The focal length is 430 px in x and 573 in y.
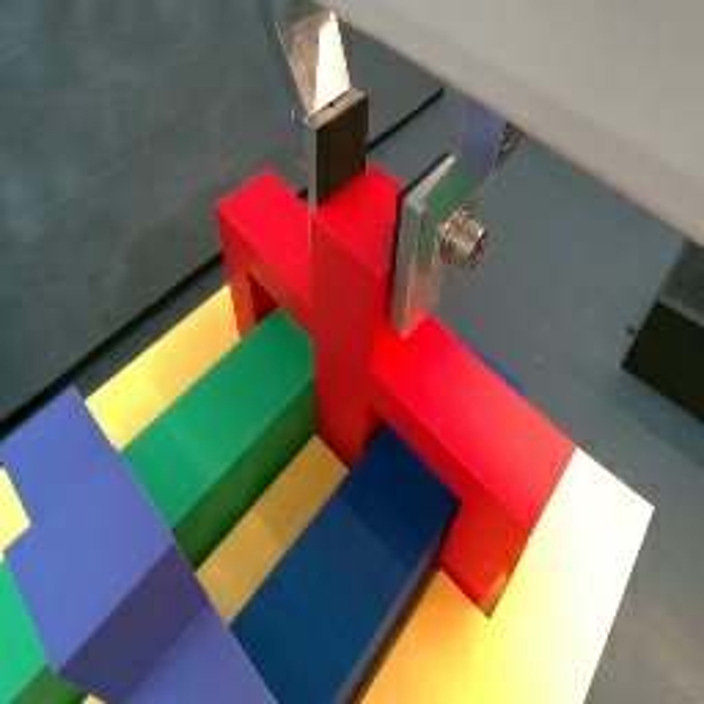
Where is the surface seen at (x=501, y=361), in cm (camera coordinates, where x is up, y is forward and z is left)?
(-0.3, 30.1, -11.1)

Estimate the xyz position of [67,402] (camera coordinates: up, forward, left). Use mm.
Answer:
(-14, 165, 107)

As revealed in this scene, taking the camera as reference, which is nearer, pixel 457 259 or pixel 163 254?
pixel 457 259

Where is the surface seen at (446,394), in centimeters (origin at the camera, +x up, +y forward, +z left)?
(-1.0, 14.2, -3.4)

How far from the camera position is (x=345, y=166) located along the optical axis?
135 millimetres

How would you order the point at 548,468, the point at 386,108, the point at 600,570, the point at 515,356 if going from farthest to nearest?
the point at 386,108 > the point at 515,356 > the point at 600,570 > the point at 548,468

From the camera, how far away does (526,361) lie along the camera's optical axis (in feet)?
0.987

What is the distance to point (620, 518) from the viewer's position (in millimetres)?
184

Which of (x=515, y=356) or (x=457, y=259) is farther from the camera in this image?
(x=515, y=356)

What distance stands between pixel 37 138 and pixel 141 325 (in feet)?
0.369

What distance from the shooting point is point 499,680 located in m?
0.154

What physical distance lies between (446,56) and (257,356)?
0.145 metres

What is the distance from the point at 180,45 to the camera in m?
0.337

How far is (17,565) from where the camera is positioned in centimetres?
10.2

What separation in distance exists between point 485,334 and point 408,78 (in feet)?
0.878

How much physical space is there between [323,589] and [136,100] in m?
0.305

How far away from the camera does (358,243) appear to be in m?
0.127

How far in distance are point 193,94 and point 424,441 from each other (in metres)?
0.306

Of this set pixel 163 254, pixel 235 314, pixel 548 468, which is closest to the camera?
pixel 548 468

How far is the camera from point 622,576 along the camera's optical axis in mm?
172

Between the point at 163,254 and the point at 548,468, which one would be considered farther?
the point at 163,254

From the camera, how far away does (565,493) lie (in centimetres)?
19.1

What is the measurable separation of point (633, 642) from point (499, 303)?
0.183 metres
